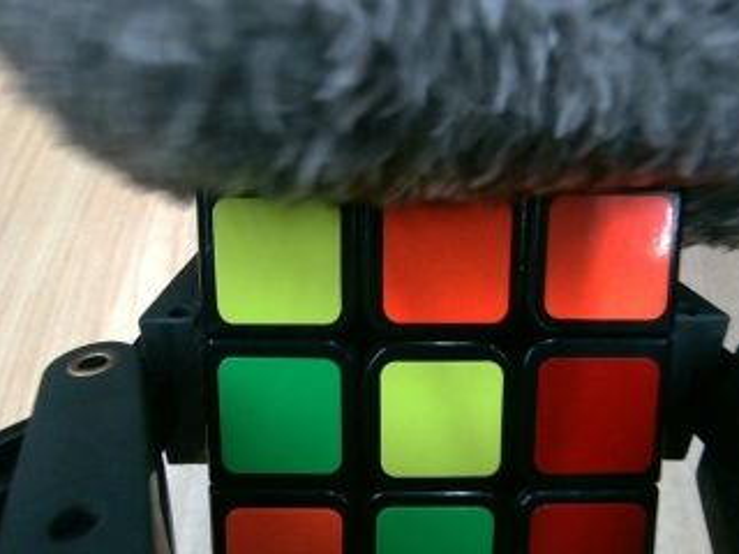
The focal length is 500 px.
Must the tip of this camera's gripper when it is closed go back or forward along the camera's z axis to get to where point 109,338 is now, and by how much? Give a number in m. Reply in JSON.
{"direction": "forward", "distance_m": 0.088}

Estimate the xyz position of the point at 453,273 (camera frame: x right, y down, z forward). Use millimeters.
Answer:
(12, 0, 68)

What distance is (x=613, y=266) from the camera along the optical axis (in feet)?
0.22

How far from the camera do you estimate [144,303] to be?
205 mm

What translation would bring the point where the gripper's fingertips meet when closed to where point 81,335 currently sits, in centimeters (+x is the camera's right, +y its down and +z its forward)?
(-12.7, 2.2, 9.0)

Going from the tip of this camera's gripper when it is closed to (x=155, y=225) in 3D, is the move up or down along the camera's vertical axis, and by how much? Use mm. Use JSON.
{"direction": "up", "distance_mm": 25}

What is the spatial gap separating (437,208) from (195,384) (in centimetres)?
4.5

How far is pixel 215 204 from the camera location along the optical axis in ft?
0.22

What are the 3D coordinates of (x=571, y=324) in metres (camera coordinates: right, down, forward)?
(0.028, 0.007, 0.069)

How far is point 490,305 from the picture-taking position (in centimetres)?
6.9

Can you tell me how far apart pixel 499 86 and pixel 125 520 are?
6.6 centimetres

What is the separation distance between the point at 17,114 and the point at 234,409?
0.971 feet

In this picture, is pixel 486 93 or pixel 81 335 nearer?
pixel 486 93

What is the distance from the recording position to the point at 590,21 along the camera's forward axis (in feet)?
0.21

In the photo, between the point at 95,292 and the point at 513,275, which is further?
the point at 95,292

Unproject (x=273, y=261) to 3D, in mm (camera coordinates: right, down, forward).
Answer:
(-13, -2, 69)

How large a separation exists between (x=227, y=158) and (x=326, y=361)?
31 millimetres

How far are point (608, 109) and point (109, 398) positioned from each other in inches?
3.00

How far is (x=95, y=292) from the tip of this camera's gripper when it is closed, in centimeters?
16.1

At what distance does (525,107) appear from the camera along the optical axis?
6.7 centimetres

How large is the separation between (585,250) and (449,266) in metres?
0.02

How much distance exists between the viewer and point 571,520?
7.1cm

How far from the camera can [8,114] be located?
282 mm

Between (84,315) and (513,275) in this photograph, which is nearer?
(513,275)

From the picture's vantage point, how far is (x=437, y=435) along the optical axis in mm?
71
